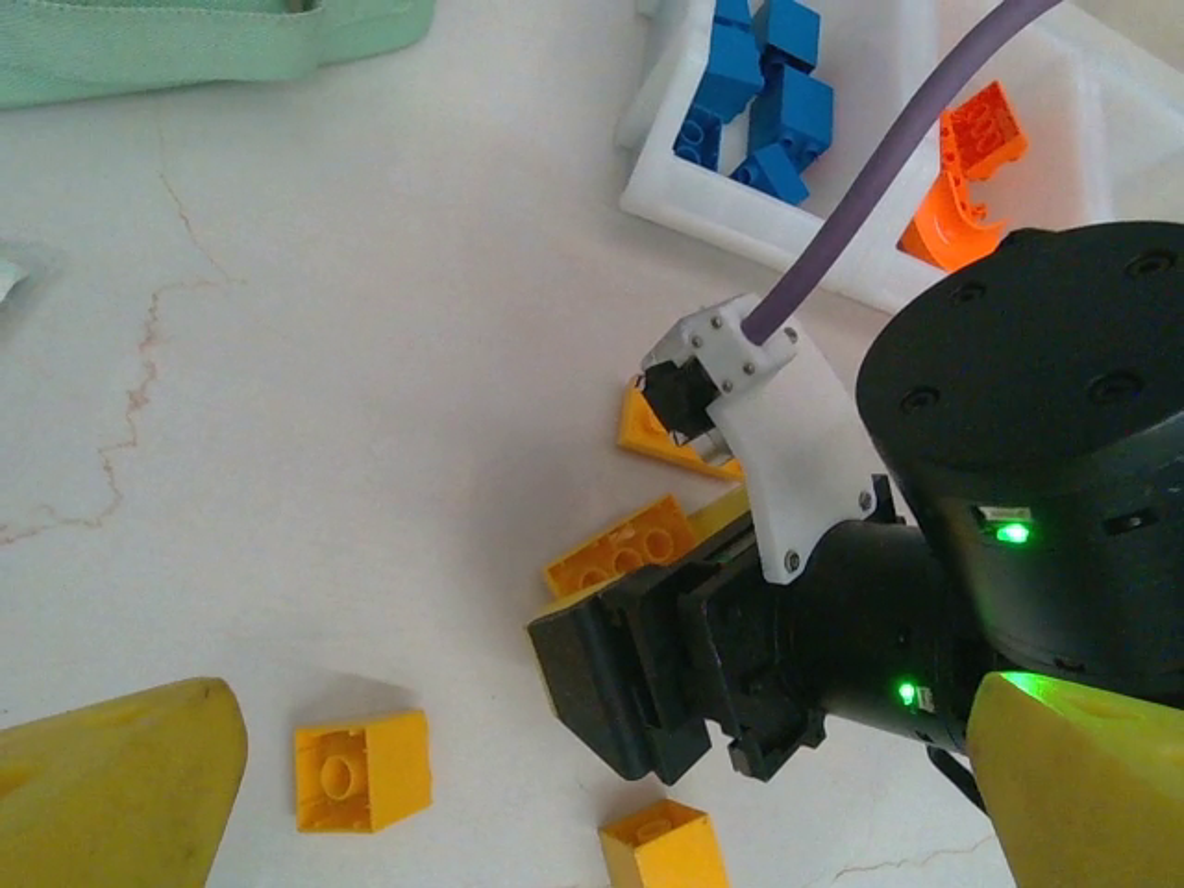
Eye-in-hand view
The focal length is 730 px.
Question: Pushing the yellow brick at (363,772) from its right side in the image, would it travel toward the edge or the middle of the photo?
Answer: the edge

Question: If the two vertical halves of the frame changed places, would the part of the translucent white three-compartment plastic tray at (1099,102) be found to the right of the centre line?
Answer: no

